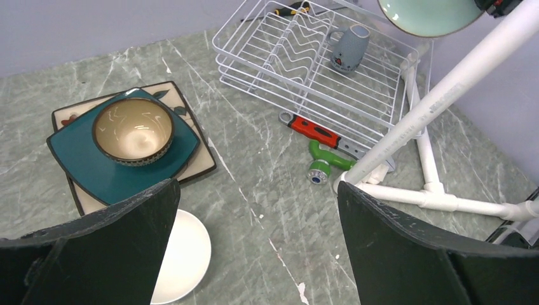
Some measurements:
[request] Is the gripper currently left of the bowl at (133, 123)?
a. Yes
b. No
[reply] b
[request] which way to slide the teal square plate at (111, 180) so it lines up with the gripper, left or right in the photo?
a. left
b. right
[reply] b
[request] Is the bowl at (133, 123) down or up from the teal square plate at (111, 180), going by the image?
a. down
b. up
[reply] b
